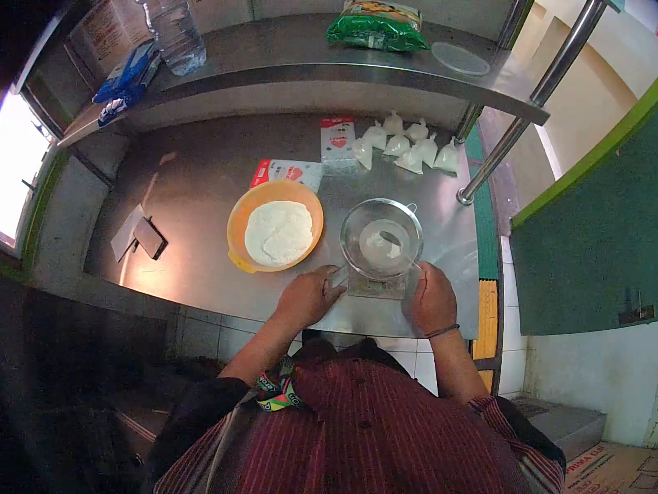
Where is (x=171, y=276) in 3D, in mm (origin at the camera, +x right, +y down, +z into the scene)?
(-484, 84, 658)

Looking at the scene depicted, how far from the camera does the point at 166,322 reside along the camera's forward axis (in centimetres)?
119.3

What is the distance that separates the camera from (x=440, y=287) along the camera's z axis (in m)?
0.417

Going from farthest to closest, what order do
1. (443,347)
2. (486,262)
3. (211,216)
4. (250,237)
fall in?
(486,262), (211,216), (250,237), (443,347)

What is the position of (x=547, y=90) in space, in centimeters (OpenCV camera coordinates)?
(37.3, -28.8, 25.3)

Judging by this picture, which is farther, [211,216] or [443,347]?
[211,216]

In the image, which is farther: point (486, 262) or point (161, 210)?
point (486, 262)

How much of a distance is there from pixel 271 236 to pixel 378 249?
0.263m

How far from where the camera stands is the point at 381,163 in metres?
0.712

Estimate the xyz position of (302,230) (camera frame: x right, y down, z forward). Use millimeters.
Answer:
(-68, -44, 659)

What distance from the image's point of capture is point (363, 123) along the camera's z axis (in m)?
0.750

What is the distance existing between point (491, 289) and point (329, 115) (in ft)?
4.346

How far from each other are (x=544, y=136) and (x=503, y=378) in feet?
5.210

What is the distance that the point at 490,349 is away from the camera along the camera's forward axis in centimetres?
117.1

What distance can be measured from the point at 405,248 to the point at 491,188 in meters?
1.439

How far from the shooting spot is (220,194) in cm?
71.6

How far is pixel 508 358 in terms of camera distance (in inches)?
44.46

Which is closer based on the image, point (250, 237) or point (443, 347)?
point (443, 347)

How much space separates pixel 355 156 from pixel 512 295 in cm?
130.8

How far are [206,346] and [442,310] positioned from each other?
1.431 m

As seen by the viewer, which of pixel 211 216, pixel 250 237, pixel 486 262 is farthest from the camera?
pixel 486 262

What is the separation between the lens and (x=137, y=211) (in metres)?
0.698

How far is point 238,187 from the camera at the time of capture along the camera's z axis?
0.730m
